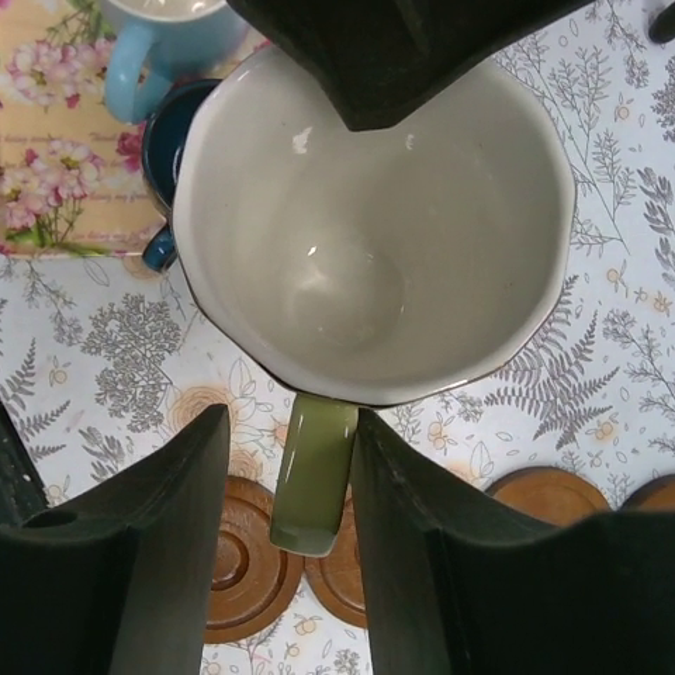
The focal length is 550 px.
Question: Moving the wooden coaster @ (256, 577) toward the light blue cup: up or down, as seen in the picture?
[a] up [b] down
Answer: a

Question: To place the light blue cup at the horizontal centre of the image, should we move it left or right?
[a] left [b] right
Answer: b

Question: which direction does the light blue cup need to be dragged to reach the yellow-green mug, right or left?
[a] right [b] left
Answer: a

Question: what move in the camera's directions, left/right, up/down and forward/back, gets the yellow-green mug @ (381, 266) to where the wooden coaster @ (256, 577) is?
[a] 5.0 centimetres right, 17.4 centimetres up and 19.1 centimetres forward [b] 5.0 centimetres right, 17.4 centimetres down and 19.1 centimetres forward [c] 5.0 centimetres left, 17.4 centimetres up and 19.1 centimetres forward [d] 5.0 centimetres left, 17.4 centimetres down and 19.1 centimetres forward
Answer: d

Question: Is the light blue cup positioned nearer to the camera than the wooden coaster @ (256, 577), or farther away from it? Pick closer or farther.
[a] farther [b] closer
Answer: b

